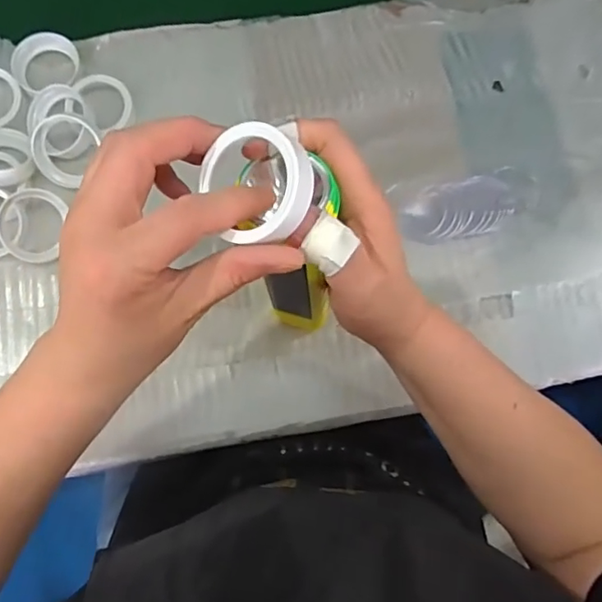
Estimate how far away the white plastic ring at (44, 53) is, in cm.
43.9
